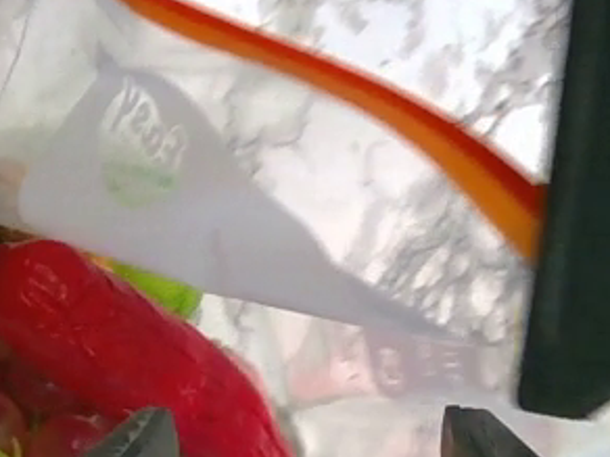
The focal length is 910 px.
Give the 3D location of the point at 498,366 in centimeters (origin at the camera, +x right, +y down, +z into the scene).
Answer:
(11.0, 7.8, 50.5)

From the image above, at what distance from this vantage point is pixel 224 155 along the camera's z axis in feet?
1.36

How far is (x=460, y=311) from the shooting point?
0.49m

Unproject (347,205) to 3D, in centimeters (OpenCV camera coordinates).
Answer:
(2.2, -1.1, 45.6)

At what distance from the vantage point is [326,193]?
1.470ft

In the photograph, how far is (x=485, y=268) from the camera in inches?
20.17

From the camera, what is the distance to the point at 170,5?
1.343 ft

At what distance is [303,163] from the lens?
442 millimetres

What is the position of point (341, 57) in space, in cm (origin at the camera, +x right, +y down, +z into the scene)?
(1.9, -8.6, 47.1)

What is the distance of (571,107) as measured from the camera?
12.5 cm

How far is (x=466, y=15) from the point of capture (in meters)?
0.54

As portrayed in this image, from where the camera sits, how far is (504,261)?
524 mm

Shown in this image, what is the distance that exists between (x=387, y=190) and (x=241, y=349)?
0.415 ft
